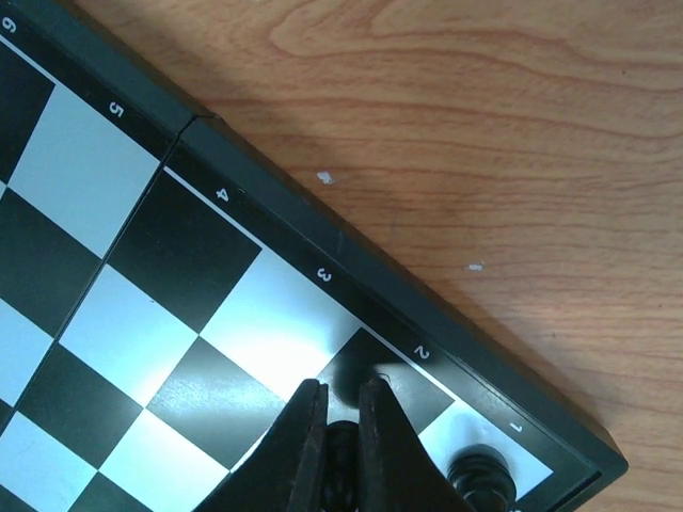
the spot at <559, 50> z-depth: 99 mm
the spot at <307, 266> distance from lens: 105 mm
range to the spot at <412, 267>: 117 mm
